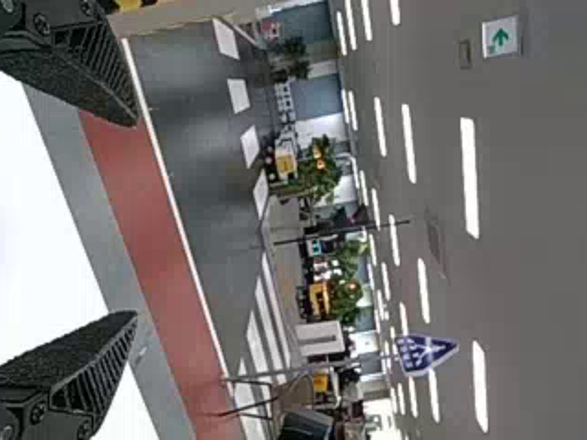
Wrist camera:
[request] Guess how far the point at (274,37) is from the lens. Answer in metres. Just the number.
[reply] 10.905
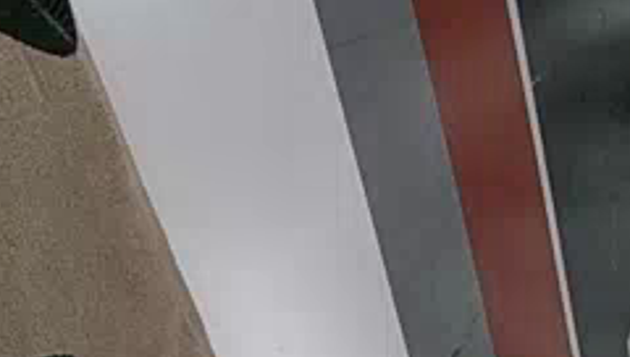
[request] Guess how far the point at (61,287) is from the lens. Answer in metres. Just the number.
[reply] 0.275
